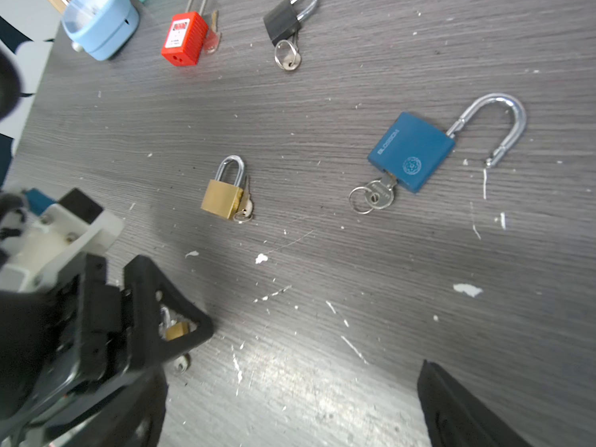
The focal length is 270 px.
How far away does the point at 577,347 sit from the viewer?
125mm

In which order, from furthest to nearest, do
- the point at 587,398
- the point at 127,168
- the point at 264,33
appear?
the point at 127,168 > the point at 264,33 > the point at 587,398

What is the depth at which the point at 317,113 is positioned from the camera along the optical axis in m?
0.21

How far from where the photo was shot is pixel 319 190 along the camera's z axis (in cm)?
20.0

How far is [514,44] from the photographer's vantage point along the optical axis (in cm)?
16.2

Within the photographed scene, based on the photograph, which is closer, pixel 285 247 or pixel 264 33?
pixel 285 247

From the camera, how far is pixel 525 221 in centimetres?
14.3

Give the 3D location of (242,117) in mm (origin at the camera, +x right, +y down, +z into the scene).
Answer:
(-53, -92, 250)

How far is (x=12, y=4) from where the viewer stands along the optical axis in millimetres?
506

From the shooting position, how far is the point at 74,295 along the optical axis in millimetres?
142

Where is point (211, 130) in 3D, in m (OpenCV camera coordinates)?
(-0.086, -0.086, 0.265)

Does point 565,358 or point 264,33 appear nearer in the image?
point 565,358

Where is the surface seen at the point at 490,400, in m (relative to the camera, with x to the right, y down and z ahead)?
(0.096, 0.083, 0.135)

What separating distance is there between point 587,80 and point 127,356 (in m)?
0.28

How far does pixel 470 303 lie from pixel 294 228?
117 millimetres

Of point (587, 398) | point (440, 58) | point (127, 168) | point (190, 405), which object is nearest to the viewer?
point (587, 398)

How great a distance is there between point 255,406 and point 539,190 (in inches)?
8.39

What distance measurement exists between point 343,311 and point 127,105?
362 mm

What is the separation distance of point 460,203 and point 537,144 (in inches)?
1.85

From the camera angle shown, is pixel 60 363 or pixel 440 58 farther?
pixel 440 58

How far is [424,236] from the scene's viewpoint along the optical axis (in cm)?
16.3

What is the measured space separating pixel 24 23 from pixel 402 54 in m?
0.74

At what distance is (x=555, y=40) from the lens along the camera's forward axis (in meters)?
0.15
